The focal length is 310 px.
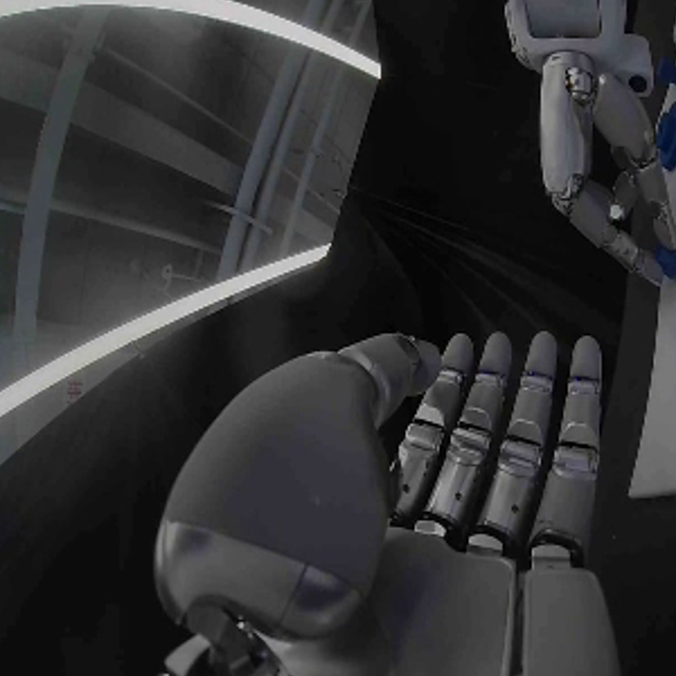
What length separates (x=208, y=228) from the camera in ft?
7.72

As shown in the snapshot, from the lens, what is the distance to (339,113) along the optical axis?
2.83 m

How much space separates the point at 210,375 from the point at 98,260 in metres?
1.76

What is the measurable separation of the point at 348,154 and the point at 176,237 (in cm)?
199.7

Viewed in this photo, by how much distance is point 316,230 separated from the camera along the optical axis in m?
3.33

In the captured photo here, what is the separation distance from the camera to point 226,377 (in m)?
0.87

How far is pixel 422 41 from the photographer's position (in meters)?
1.14

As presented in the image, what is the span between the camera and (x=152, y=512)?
0.50 m

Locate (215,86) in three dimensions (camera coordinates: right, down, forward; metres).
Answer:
(-0.964, -1.559, 1.971)

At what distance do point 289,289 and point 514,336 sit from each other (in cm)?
86.5

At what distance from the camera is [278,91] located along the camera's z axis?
2.17m

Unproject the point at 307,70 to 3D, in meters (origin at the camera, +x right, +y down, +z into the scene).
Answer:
(-0.279, -1.829, 2.240)

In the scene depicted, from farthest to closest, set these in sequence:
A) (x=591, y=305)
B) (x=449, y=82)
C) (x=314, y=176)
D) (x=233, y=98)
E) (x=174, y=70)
(x=314, y=176), (x=233, y=98), (x=174, y=70), (x=449, y=82), (x=591, y=305)

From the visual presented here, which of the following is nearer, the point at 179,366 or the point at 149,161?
the point at 179,366

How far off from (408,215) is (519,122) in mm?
559

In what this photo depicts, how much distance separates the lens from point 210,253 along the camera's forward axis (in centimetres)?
247.4

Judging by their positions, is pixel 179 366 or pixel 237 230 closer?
pixel 179 366

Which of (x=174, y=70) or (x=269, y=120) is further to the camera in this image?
(x=269, y=120)

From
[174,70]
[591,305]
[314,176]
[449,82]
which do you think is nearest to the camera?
[591,305]

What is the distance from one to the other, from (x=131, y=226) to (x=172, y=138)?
1.865 feet

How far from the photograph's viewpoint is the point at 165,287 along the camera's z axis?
2.26 m

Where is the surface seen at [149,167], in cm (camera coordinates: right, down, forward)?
(-134.6, -97.3, 182.5)

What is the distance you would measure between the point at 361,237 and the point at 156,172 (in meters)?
1.68
